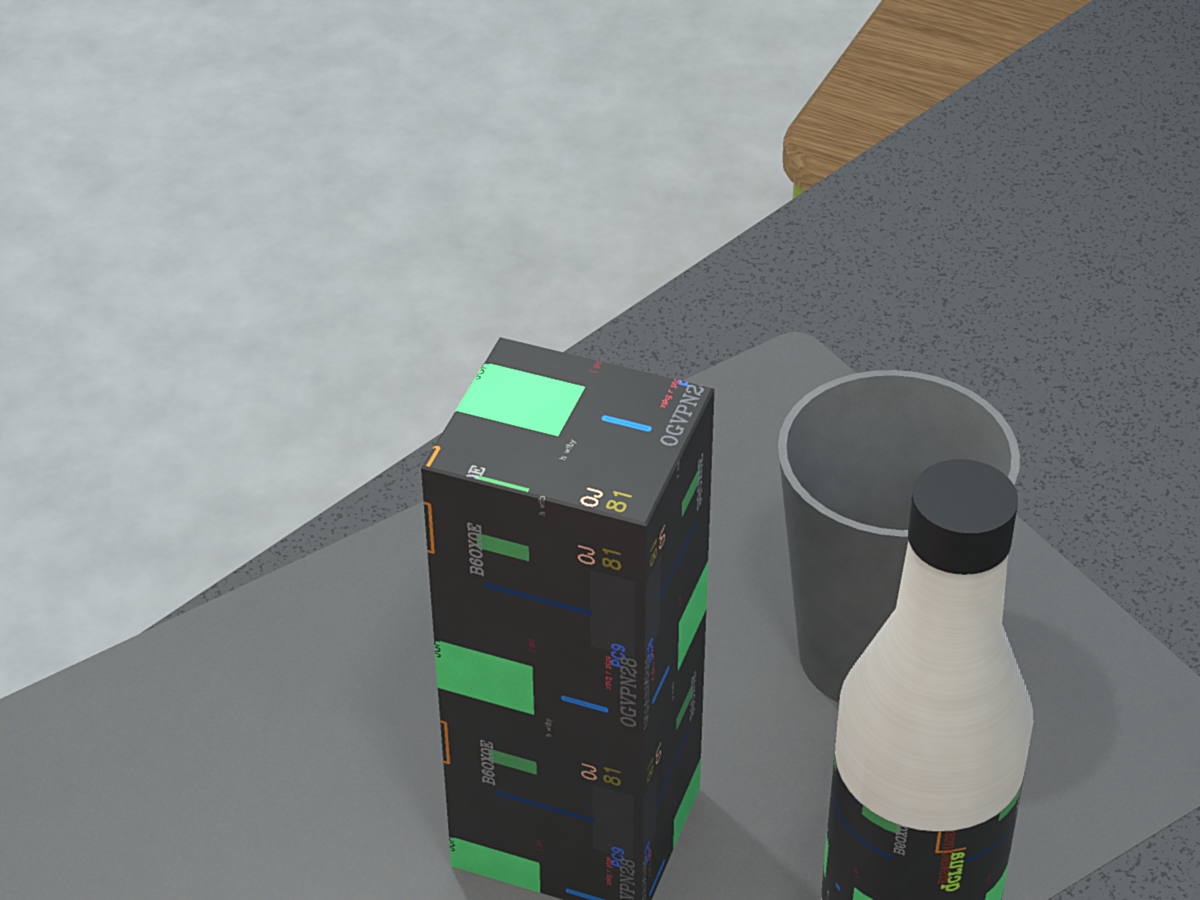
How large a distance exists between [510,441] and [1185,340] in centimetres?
44.8

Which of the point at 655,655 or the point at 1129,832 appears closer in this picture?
the point at 655,655

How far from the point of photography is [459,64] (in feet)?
8.58

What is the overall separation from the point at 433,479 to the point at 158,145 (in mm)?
1827

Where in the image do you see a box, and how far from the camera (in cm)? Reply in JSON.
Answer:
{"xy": [570, 619], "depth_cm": 78.1}

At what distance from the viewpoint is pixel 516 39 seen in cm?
264.8

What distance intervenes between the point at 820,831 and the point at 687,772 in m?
0.06

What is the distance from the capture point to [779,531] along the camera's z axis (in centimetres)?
102.0

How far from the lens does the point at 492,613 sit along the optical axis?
79.3cm

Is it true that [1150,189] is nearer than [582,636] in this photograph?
No

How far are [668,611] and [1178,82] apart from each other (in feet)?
1.89

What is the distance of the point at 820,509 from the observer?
874mm

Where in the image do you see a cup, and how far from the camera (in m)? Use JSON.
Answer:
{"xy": [870, 482], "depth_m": 0.955}

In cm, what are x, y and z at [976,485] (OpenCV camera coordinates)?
(10.8, 1.0, 71.0)

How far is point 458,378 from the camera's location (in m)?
2.26

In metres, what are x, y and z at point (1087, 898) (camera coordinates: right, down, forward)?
(0.174, 0.160, 0.887)

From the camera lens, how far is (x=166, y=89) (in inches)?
101.77

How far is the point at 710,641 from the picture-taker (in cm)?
97.6

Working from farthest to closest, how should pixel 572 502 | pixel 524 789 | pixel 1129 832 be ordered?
1. pixel 1129 832
2. pixel 524 789
3. pixel 572 502
